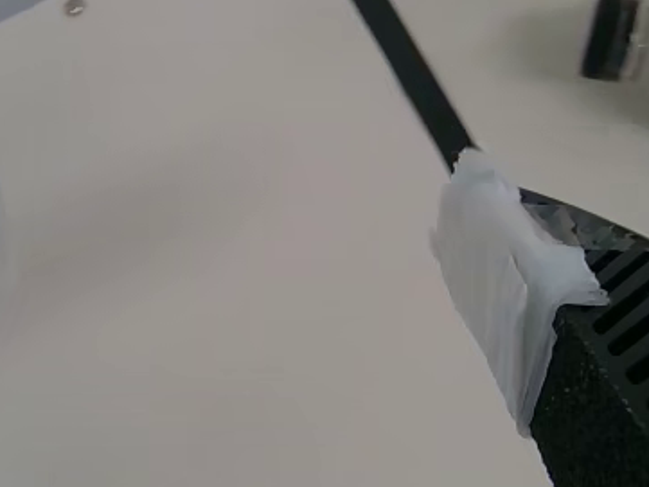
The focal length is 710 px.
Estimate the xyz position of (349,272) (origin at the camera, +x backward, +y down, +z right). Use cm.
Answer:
(-37.6, 1.5, 1.3)

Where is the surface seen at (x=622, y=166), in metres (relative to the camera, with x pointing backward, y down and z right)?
(-0.372, -0.040, 0.152)

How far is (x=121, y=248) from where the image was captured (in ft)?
1.310

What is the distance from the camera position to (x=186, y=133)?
413 millimetres

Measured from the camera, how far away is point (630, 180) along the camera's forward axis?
0.369 m

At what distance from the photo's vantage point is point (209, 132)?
1.348ft

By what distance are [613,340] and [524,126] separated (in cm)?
32.0

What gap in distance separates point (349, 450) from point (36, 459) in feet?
0.553

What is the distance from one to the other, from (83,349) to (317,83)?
20.1cm

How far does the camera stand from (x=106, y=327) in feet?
1.271

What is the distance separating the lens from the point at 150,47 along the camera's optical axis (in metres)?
0.434

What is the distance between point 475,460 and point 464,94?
0.630 ft

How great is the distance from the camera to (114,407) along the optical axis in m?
0.375

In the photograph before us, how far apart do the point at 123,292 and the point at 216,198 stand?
0.075m

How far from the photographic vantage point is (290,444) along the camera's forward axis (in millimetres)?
356

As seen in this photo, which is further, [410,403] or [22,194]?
[22,194]

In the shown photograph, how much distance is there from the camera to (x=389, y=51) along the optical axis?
40.8cm

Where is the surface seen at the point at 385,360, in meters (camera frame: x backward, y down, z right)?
(-0.361, 0.058, 0.030)

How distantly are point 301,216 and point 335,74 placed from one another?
8.8 cm

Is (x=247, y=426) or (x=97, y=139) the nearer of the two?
(x=247, y=426)
